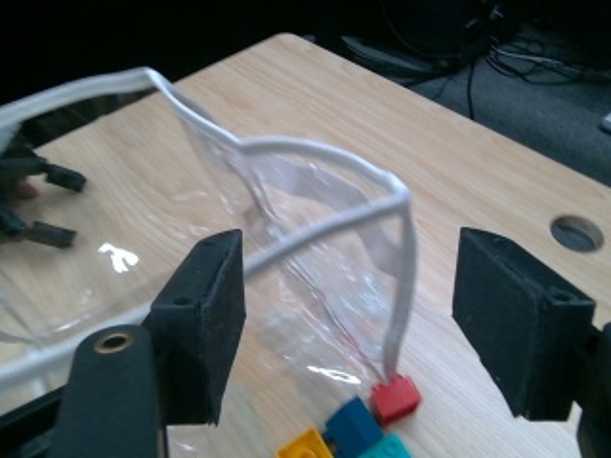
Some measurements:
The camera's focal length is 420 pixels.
[request] From pixel 464,422, how far is pixel 128,212? Report lengths in centimeters.
[reply] 38.7
[request] How far away from the viewer does pixel 184,388 sit? Report lengths in centimeters.
[reply] 7.2
[request] Under 90 cm from the camera, pixel 568,140?
[reply] No.
[request] How far from the camera would you say pixel 600,81 is? Report lengths in centimeters.
[reply] 159.8
[request] how far away is pixel 184,388 from pixel 275,439
Report lengths in centimeters.
[reply] 26.7
[request] How far apart, point to point, are pixel 568,140 and pixel 291,109? Report lengths in centimeters.
[reply] 124.7
